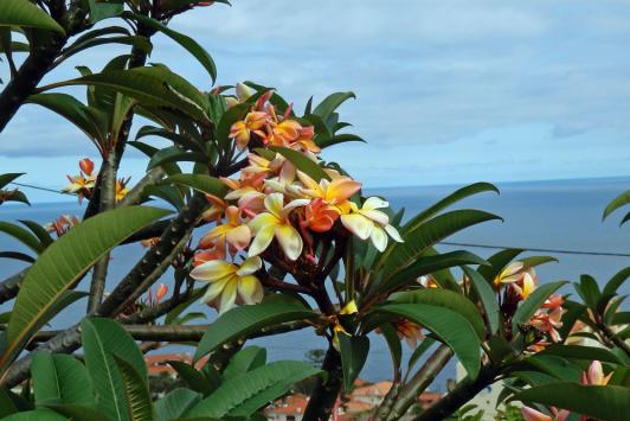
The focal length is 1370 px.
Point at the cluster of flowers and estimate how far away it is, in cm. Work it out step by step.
Location: (276, 208)
Opposite edges: (212, 305), (312, 127)
Span in pixels = sqrt((312 - 212)**2 + (305 - 127)**2) = 204 px
Real span ~ 23.9 cm
Depth = focal length * real span / span in pixels = 1370 * 23.9 / 204 = 160.5 cm
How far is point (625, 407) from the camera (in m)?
1.37
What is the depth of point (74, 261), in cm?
146.1
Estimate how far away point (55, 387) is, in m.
1.43
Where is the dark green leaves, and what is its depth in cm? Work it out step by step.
Location: (250, 323)
Opposite edges: (198, 344), (301, 305)
Span in pixels = sqrt((301 - 198)**2 + (344 - 305)**2) = 110 px
Real span ~ 12.3 cm
Depth = focal length * real span / span in pixels = 1370 * 12.3 / 110 = 153.2 cm
